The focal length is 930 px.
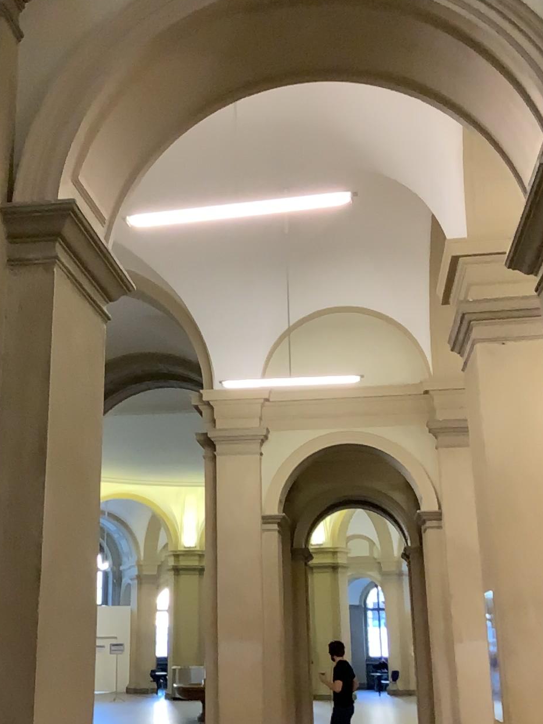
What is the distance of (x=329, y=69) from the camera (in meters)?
3.95

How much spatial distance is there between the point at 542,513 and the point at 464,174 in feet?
4.97

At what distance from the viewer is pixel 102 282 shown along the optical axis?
11.9ft

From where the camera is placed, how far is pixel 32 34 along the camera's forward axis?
352cm

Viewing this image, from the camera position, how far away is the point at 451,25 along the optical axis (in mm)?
3396

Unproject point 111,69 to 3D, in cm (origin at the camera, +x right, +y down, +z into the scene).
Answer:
(-60, -109, 345)

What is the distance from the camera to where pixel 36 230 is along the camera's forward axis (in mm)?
3235

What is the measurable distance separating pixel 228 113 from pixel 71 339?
145cm

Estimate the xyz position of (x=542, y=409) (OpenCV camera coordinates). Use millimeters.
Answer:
(1041, 183, 3637)

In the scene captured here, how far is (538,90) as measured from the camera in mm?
3201

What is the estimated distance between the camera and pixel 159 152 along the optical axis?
403cm

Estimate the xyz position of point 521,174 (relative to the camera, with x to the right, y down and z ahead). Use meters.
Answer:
(0.96, -0.72, 3.66)

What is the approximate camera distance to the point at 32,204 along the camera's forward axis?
10.7 ft

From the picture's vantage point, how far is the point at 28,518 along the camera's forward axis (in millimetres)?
2958
